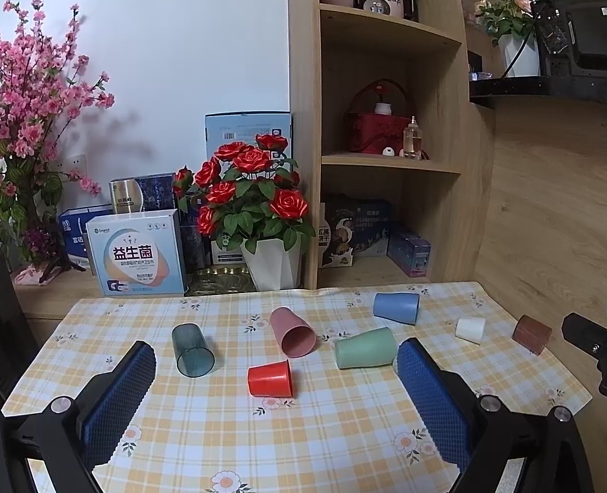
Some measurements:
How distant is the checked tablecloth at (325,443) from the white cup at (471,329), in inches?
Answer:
16.2
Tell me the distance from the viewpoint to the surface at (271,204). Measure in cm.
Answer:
62.8
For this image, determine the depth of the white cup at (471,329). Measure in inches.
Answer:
22.8
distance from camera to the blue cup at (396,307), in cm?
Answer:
67.7
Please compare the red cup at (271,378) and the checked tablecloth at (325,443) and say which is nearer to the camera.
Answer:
checked tablecloth
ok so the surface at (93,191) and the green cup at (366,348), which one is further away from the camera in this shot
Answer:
surface at (93,191)
